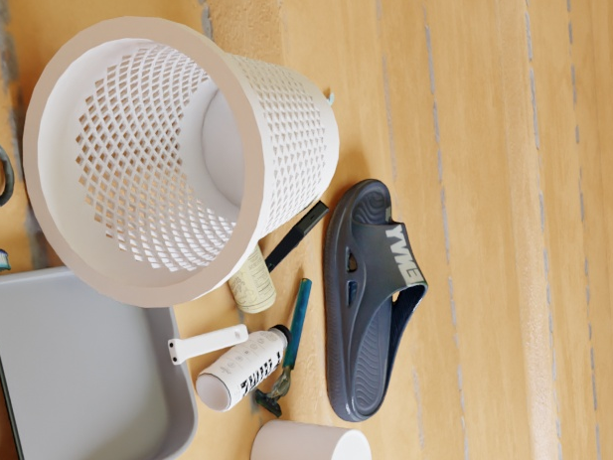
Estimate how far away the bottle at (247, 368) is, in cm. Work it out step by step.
Edge pixels: (201, 402), (288, 330)
True span across the line of sight: about 10.4 cm
Span in pixels = sqrt((288 - 201)^2 + (402 - 330)^2) = 113 px
Focal length: about 910 px
Distance from the camera = focal length * true span / span in pixels = 910 * 10.4 / 113 = 83.8 cm
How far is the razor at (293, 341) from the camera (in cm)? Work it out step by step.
Edge pixels: (308, 278), (266, 410)
True span across the line of sight: about 13.7 cm
Span in pixels = sqrt((308 - 266)^2 + (410 - 278)^2) = 139 px
Distance from the camera = focal length * true span / span in pixels = 910 * 13.7 / 139 = 89.7 cm
